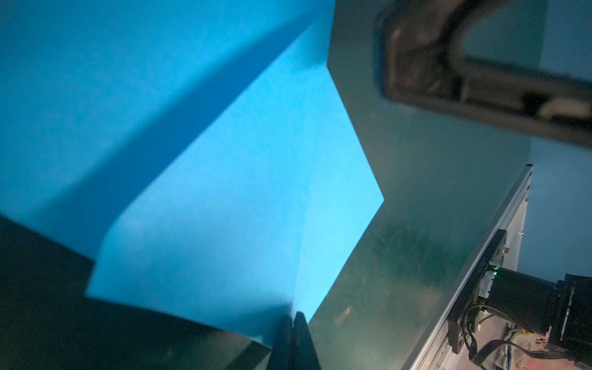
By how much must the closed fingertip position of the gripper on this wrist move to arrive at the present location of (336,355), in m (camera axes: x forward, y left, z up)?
(0.033, -0.027, -0.042)

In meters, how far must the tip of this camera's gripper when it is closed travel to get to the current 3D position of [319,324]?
0.028

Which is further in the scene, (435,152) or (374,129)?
(435,152)

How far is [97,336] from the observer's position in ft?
0.189

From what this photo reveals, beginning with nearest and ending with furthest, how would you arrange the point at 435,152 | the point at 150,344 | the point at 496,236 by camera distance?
the point at 150,344, the point at 435,152, the point at 496,236

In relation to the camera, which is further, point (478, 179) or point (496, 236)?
point (496, 236)

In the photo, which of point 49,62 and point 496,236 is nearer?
point 49,62

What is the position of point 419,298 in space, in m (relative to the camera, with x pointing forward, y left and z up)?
(0.187, -0.114, -0.088)

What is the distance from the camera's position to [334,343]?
123 mm

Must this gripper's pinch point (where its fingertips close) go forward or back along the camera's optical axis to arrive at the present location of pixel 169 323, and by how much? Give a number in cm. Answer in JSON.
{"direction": "back", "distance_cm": 2.6}

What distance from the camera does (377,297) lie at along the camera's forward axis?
0.468 ft

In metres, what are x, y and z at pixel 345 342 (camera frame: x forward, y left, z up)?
(0.130, -0.033, -0.087)

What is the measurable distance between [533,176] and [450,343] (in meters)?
0.377

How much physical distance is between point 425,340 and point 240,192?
0.256m

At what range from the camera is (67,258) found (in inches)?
2.01

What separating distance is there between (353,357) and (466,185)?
7.43 inches

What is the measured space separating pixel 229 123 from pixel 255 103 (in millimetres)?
10

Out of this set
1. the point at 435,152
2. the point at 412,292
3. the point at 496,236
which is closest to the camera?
the point at 435,152

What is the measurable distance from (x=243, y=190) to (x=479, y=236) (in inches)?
13.44

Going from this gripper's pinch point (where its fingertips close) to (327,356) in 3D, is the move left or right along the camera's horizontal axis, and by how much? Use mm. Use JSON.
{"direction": "right", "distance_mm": 21}

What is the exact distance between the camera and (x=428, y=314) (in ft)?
0.685

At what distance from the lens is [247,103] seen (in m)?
0.063

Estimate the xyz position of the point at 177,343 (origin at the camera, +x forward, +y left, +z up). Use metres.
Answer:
(0.071, 0.040, -0.048)

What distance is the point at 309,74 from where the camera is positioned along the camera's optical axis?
0.074m

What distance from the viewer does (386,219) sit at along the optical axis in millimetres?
132

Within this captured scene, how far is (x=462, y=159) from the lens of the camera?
0.626 feet

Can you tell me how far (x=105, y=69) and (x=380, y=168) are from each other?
117 millimetres
